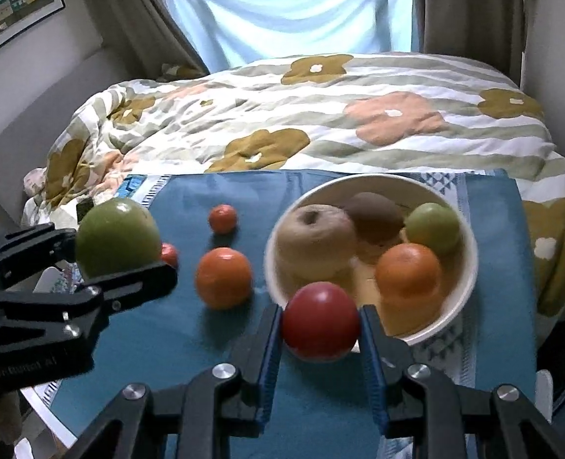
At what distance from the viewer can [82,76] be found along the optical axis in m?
1.23

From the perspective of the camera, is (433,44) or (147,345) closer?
(147,345)

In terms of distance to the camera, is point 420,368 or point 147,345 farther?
point 147,345

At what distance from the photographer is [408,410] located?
0.06 metres

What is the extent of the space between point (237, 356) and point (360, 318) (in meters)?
0.05

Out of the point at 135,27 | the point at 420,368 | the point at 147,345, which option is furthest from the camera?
the point at 135,27

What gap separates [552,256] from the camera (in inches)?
14.97

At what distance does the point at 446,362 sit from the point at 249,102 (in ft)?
3.45

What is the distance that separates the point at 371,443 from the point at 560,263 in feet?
1.62

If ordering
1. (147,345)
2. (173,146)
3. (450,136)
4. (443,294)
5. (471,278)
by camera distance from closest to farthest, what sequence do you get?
(471,278)
(443,294)
(147,345)
(450,136)
(173,146)

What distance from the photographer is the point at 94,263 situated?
0.434 feet

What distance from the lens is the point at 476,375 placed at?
0.19 m

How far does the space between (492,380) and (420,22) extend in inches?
56.90

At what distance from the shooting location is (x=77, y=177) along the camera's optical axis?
95.9 cm

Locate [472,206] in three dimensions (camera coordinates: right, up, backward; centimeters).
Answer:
(21.7, 2.8, -29.6)

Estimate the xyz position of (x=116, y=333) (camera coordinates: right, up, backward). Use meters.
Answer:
(-0.210, -0.125, -0.319)

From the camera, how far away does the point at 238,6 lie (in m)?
1.28

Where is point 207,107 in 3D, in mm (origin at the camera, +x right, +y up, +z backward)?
(-300, 471, -1077)

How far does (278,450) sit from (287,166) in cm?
61.0

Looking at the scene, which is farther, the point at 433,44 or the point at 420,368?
the point at 433,44

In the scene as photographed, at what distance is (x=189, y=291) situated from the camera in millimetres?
331

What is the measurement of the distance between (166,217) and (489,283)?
0.42 metres

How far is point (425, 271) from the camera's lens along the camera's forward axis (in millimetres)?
217
